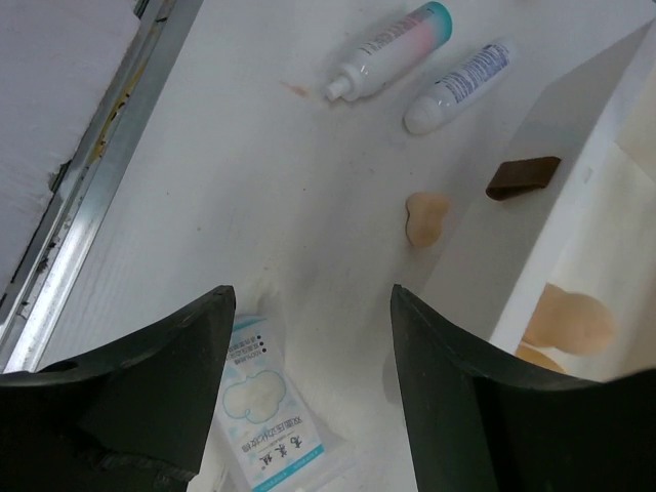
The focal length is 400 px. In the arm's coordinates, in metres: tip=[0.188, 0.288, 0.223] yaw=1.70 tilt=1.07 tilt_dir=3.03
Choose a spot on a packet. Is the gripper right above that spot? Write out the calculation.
Packet: at (262, 405)
Spot straight below the gripper: (224, 301)
Gap right in the picture ≈ 0.025 m
Gap up in the picture ≈ -0.077 m
Picture right, in the arm's axes = (cos(yaw), sin(yaw)) = (cos(1.70), sin(1.70)) = (-0.129, 0.992)
Picture up, in the arm's axes = (-sin(yaw), cos(yaw)) = (-0.992, -0.129)
Move = gap right × picture right + gap up × picture up = 0.025 × (-0.129, 0.992) + (-0.077) × (-0.992, -0.129) = (0.073, 0.035) m
Goal = tip + move = (0.188, 0.288) + (0.073, 0.035) = (0.261, 0.323) m
Length of the move = √(0.073² + 0.035²) = 0.081 m
Lined up (within 0.02 m)? 0.081 ≥ 0.02, so no
